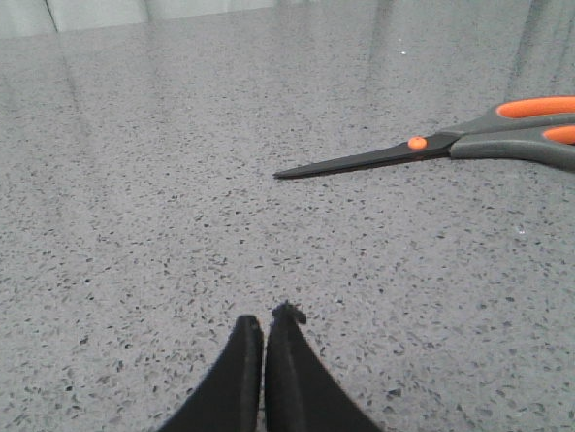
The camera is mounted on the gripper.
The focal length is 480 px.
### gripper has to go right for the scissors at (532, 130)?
yes

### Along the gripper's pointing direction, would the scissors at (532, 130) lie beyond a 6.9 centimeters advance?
yes

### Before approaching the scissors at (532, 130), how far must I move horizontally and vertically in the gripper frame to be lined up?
right 14.7 centimeters; up 2.2 centimeters

